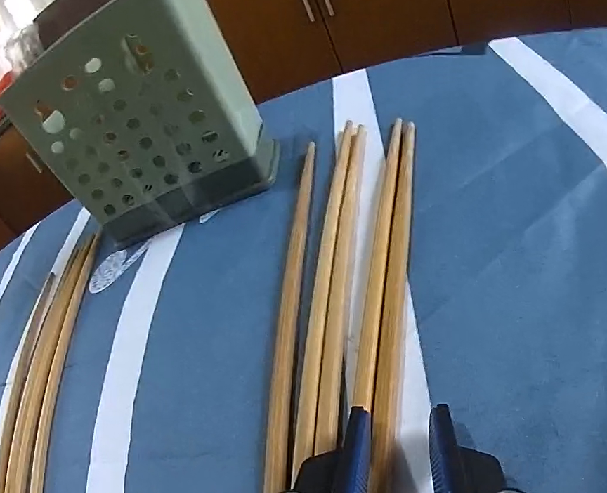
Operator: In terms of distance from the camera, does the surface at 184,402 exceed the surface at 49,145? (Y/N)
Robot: N
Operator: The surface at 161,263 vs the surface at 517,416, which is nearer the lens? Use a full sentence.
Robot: For the surface at 161,263 versus the surface at 517,416, closer to the camera is the surface at 517,416.
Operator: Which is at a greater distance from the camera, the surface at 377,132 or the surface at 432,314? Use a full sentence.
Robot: Depth comparison of the surface at 377,132 and the surface at 432,314: the farther is the surface at 377,132.
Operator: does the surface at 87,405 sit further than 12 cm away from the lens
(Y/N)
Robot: Y
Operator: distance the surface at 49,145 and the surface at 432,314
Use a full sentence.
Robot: Taking depth into account, the surface at 49,145 and the surface at 432,314 are 24.1 cm apart.
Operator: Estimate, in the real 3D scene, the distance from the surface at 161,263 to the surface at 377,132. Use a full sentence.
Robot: The direct distance between the surface at 161,263 and the surface at 377,132 works out to 15.1 cm.
